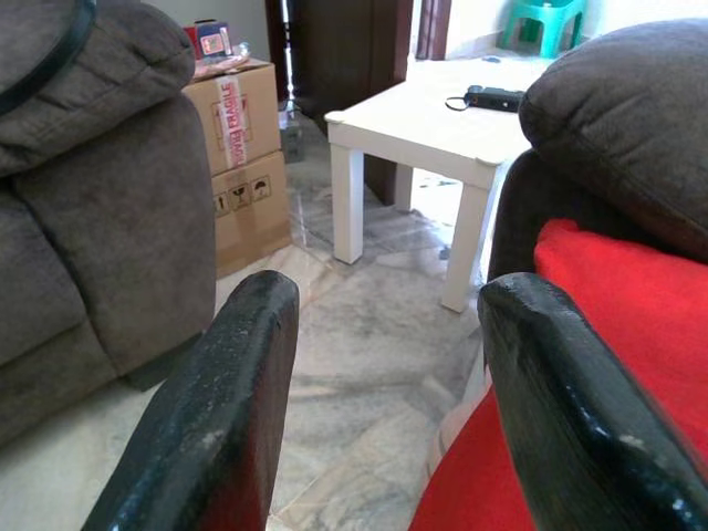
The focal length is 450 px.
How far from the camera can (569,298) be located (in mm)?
84

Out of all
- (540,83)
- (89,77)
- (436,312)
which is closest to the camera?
(540,83)

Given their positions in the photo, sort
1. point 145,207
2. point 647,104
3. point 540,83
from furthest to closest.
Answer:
point 145,207, point 540,83, point 647,104

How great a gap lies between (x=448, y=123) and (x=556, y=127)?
49.0 cm

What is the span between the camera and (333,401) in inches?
30.52

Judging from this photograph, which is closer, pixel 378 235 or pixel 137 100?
pixel 137 100

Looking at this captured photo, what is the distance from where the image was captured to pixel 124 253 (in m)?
0.605

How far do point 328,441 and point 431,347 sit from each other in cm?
27.7

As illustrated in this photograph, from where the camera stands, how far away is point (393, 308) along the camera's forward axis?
94.7 cm

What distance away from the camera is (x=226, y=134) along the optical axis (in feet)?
2.841

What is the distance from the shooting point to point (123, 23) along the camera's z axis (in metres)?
0.477

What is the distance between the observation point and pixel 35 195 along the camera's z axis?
500 millimetres

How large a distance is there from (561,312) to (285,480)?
0.687 meters

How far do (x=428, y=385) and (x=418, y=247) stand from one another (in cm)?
40.3

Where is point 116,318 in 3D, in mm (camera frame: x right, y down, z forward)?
(-346, 77, 639)

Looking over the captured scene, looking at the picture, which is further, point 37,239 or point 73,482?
point 73,482

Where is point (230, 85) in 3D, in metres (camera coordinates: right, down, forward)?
(-0.237, -0.338, 0.834)

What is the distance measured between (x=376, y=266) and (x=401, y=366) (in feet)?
0.949

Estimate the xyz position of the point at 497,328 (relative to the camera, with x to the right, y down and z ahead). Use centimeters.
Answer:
(2.9, 1.3, 9.2)

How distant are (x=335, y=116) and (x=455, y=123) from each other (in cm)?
22.9

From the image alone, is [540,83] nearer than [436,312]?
Yes

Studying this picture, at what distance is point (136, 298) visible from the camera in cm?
64.7

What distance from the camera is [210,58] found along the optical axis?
82.1 cm
